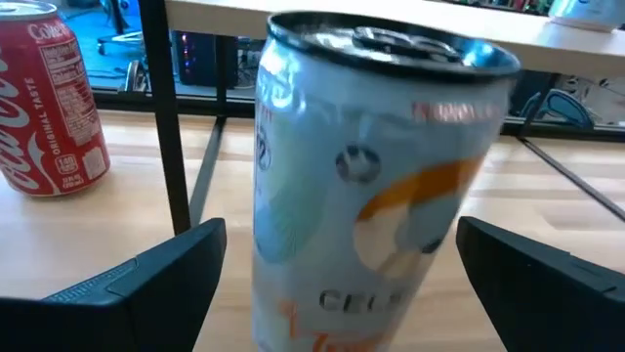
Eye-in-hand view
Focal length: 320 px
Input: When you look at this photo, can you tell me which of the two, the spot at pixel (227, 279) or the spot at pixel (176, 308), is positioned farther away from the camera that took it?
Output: the spot at pixel (227, 279)
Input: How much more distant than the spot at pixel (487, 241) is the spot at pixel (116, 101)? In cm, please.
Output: 27 centimeters
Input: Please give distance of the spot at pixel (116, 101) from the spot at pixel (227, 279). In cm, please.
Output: 28 centimeters
